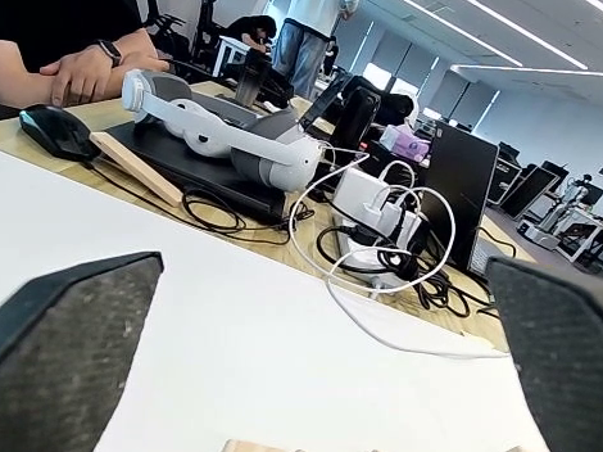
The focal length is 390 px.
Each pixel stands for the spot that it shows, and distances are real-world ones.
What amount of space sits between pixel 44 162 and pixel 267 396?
0.363 meters

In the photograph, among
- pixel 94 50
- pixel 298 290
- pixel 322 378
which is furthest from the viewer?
pixel 94 50

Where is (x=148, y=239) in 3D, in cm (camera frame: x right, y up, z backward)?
(-14.8, -1.4, -38.6)

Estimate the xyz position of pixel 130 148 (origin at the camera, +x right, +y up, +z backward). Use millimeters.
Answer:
(-219, 98, -526)

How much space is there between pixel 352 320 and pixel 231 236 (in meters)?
0.175

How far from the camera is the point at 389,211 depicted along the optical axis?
581 millimetres

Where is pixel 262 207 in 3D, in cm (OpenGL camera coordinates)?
(-5.3, 2.5, -53.7)

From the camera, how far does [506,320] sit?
8.1 cm

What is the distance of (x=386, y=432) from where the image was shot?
0.942 ft

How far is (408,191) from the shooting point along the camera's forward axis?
24.56 inches

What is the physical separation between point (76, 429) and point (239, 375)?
0.757 ft

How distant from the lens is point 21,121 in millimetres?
483

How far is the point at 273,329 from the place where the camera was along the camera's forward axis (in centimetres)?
34.2

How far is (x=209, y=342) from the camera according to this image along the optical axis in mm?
298

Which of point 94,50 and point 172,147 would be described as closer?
point 172,147

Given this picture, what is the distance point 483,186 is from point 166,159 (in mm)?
555

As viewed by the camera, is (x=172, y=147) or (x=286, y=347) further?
(x=172, y=147)

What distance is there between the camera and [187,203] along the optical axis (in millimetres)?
498

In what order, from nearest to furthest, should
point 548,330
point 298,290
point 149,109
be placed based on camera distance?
point 548,330 → point 298,290 → point 149,109

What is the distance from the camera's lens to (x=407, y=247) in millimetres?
577

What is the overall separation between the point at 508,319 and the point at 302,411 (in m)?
0.229

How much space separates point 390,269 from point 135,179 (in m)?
0.343

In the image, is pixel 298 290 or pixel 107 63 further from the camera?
pixel 107 63
